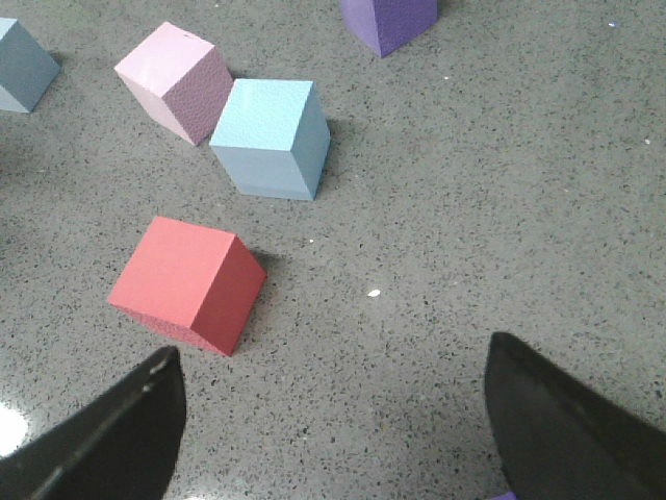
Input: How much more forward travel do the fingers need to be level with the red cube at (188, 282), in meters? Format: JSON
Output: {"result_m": 0.173}
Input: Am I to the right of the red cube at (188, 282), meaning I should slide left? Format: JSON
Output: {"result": true}
